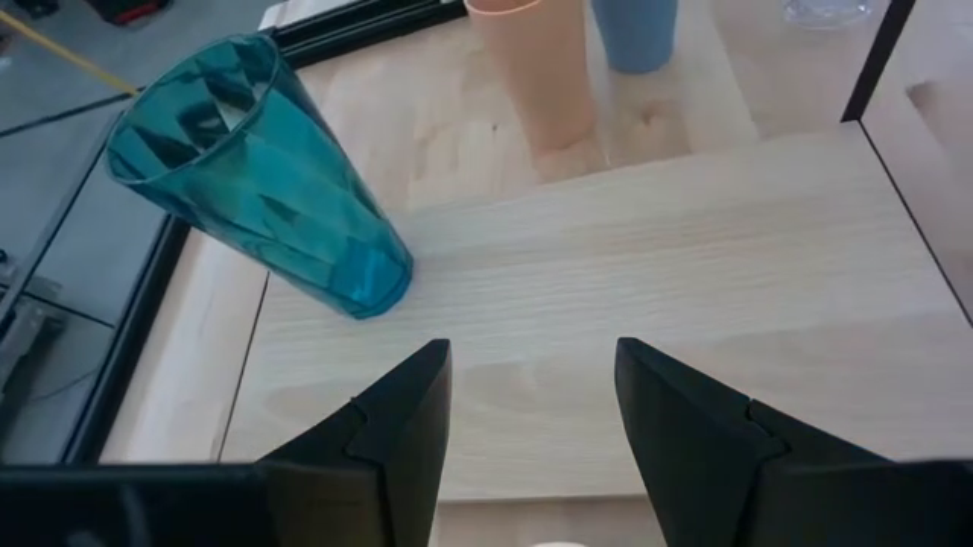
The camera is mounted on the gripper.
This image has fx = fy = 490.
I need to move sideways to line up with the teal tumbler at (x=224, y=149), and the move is 114 mm to the left.
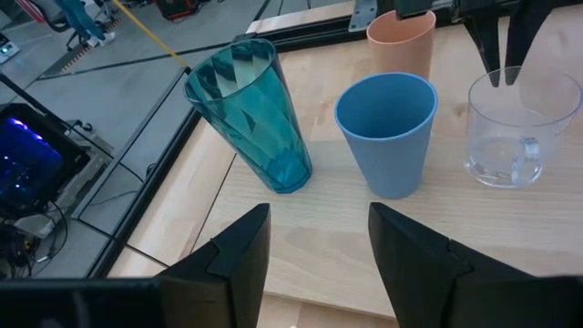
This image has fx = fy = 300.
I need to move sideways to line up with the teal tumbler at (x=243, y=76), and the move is 64 mm to the left.
